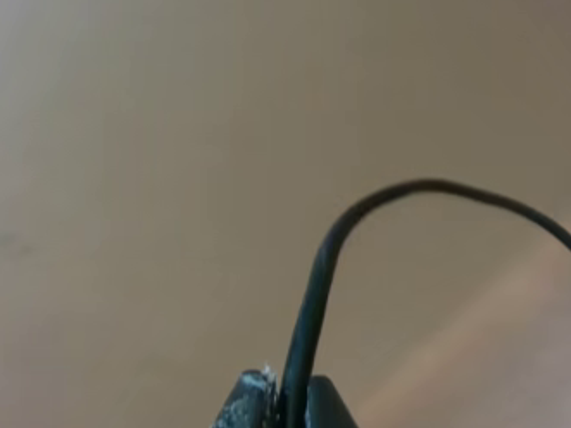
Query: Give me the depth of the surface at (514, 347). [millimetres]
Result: ~676 mm
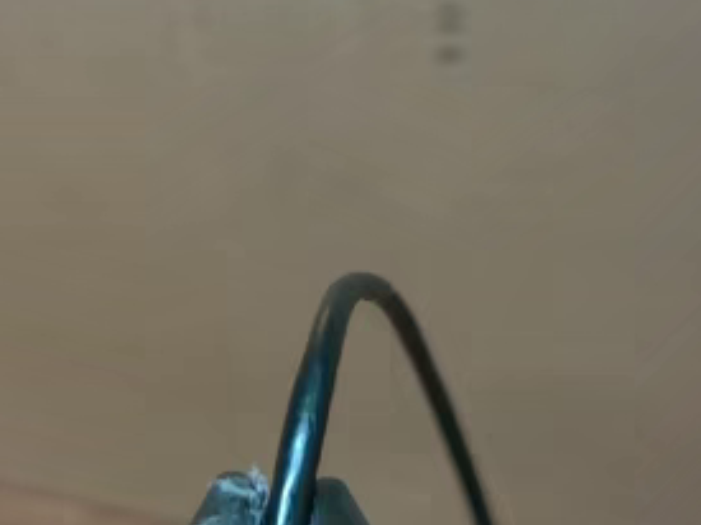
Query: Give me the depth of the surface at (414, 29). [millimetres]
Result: ~520 mm
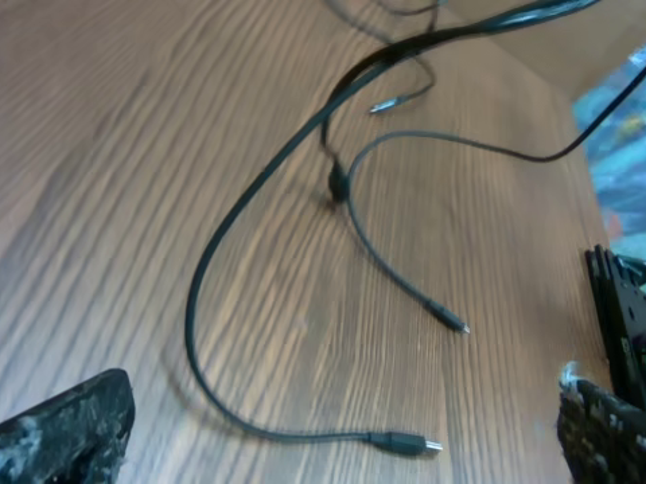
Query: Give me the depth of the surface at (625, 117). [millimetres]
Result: ~796 mm
